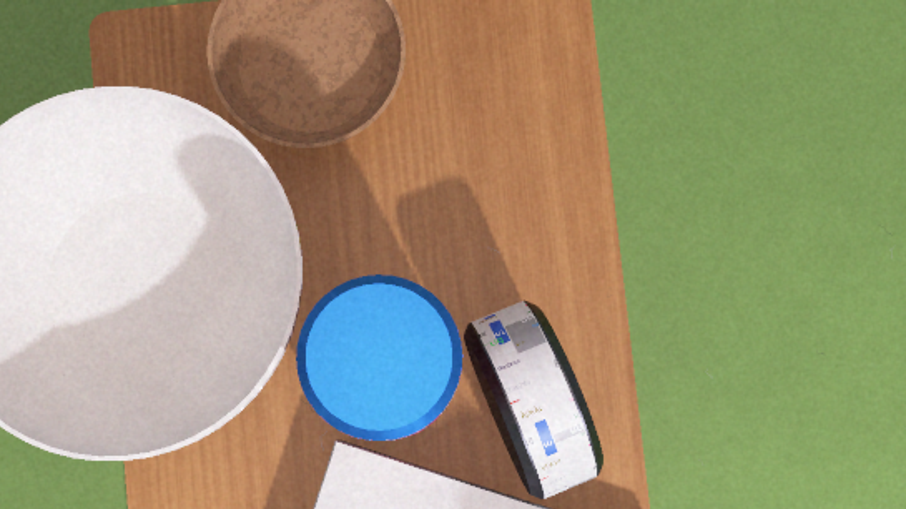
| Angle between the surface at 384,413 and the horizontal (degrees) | 0 |
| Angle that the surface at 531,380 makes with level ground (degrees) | 11 |
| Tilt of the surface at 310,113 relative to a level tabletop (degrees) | 0 |
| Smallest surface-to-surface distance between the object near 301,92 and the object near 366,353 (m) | 0.074 |
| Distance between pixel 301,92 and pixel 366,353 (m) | 0.179 |
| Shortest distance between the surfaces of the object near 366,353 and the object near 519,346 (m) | 0.005 |
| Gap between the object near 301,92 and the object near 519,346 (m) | 0.104 |
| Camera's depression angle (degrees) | 83 |
